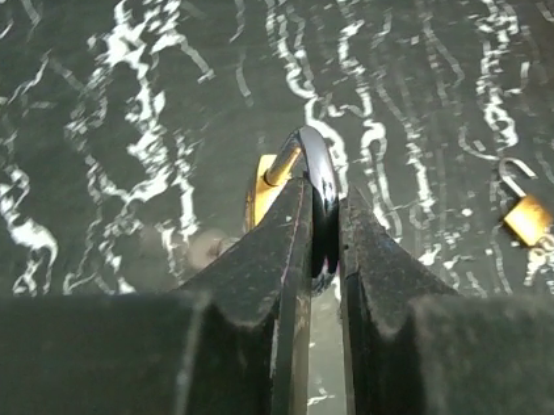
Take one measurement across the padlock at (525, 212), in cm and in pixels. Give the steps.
True size ≈ 8.2 cm
Opposite edges: (502, 157), (539, 246)
Size in the image = sqrt((539 - 502)^2 + (246 - 157)^2) = 96 px
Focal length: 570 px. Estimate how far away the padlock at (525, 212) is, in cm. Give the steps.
Depth = focal length * true size / size in the image = 570 * 8.2 / 96 = 48.7 cm
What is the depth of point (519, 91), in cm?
54.1
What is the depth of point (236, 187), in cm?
42.4
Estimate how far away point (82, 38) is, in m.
0.434
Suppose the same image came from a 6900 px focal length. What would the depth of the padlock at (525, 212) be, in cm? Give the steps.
Depth = focal length * true size / size in the image = 6900 * 8.2 / 96 = 589.4 cm
